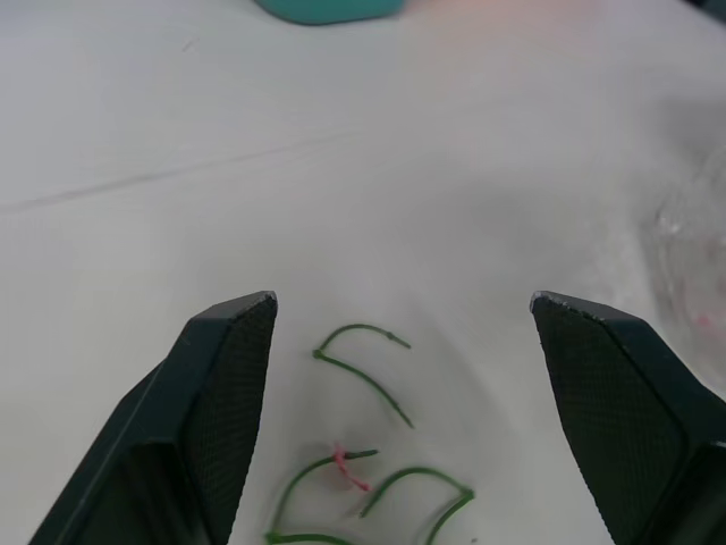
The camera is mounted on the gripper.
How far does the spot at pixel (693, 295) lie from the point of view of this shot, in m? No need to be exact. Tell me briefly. The spot at pixel (693, 295) lies at roughly 0.27m from the camera.
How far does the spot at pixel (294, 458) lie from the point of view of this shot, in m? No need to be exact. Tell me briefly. The spot at pixel (294, 458) lies at roughly 0.16m from the camera.
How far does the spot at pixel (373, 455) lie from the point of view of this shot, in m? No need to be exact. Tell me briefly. The spot at pixel (373, 455) lies at roughly 0.17m from the camera.
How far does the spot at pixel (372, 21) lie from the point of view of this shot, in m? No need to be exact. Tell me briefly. The spot at pixel (372, 21) lies at roughly 0.39m from the camera.
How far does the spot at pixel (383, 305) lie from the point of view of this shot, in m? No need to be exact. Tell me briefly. The spot at pixel (383, 305) lies at roughly 0.21m from the camera.
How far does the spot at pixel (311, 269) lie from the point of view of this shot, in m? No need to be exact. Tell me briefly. The spot at pixel (311, 269) lies at roughly 0.21m from the camera.
